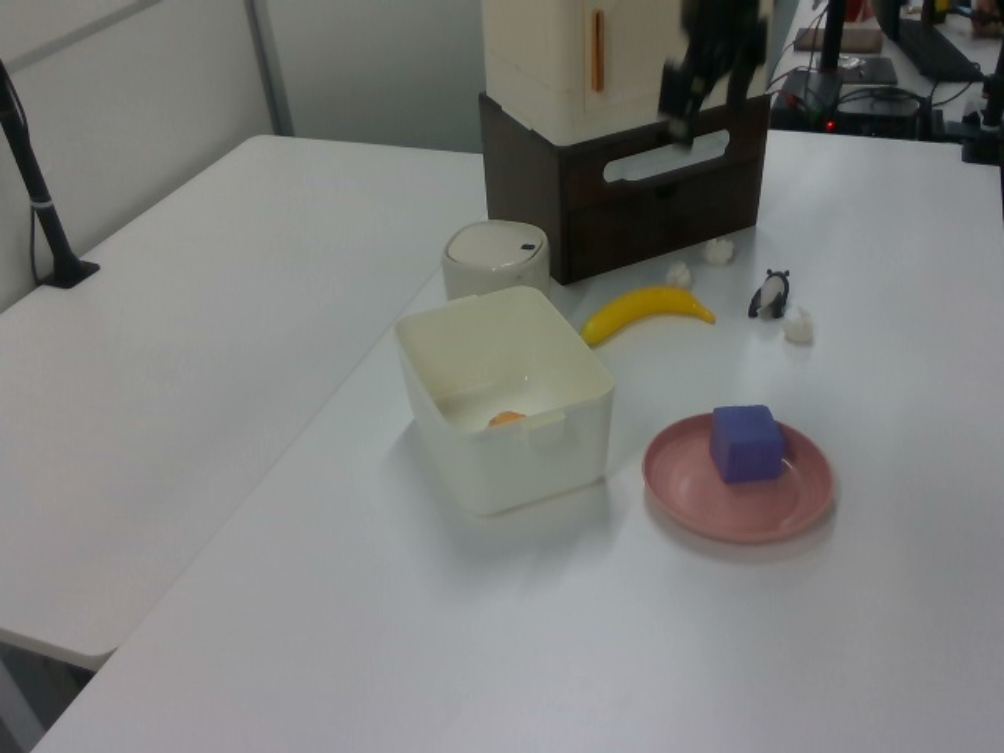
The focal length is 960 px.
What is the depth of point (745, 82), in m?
1.013
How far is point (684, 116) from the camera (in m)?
0.968
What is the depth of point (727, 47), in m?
0.952
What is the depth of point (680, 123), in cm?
97.9
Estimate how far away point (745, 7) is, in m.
0.895
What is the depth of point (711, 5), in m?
0.894
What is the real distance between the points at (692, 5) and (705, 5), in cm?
1.5
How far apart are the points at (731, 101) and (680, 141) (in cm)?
9.9
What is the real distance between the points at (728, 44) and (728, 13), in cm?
5.9
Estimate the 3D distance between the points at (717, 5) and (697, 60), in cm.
5.7
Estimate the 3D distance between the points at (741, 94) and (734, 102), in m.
0.014
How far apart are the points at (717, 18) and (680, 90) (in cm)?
7.3
